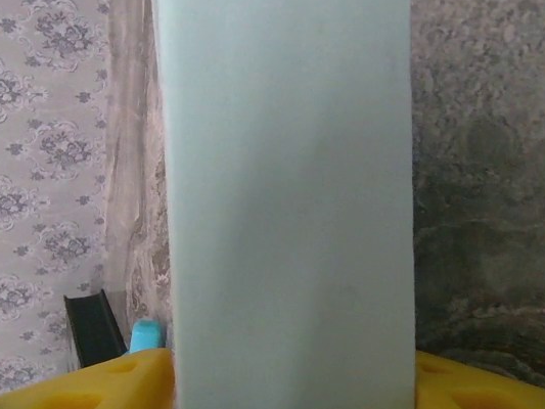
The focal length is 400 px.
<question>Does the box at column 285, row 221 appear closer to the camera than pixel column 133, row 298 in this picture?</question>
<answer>yep</answer>
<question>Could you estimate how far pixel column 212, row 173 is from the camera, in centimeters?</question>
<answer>6.3</answer>
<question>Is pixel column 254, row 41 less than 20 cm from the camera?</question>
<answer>yep</answer>
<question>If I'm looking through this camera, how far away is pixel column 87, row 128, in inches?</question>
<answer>17.0</answer>
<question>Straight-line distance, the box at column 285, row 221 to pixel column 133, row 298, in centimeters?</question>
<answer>33.1</answer>
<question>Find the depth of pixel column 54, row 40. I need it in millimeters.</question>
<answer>389</answer>
